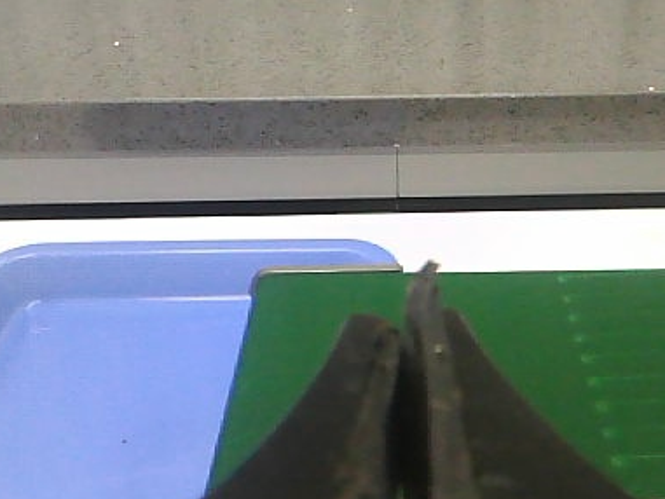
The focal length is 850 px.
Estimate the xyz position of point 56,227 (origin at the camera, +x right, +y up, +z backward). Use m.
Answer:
(-0.198, 0.017, -0.641)

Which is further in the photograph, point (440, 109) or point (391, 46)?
point (391, 46)

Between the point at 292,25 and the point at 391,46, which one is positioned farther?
the point at 292,25

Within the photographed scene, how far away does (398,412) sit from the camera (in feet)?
0.339

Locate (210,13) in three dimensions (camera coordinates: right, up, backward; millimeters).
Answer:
(-108, 208, -750)

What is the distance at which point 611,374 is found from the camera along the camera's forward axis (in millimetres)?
379

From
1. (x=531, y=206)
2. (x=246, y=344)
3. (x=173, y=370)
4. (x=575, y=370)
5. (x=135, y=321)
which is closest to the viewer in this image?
(x=575, y=370)

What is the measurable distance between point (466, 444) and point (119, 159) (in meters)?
0.576

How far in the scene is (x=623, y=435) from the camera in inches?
13.75

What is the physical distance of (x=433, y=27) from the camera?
0.695 meters

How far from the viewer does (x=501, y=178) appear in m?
0.614

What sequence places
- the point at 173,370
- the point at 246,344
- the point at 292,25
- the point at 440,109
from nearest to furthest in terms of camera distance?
the point at 246,344
the point at 173,370
the point at 440,109
the point at 292,25

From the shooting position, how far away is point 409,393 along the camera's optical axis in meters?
0.104

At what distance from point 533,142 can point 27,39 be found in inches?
16.35

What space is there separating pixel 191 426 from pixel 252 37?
350mm

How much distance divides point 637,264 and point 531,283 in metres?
0.157

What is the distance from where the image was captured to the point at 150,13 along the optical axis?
756 mm

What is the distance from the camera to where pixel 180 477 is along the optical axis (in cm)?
43.7

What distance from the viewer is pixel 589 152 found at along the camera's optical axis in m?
0.594

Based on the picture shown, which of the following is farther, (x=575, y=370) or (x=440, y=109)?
(x=440, y=109)

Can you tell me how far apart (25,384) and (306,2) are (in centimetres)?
42.3

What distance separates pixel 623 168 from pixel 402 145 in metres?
0.161

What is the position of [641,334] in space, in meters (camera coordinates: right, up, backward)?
(0.145, -0.040, -0.399)
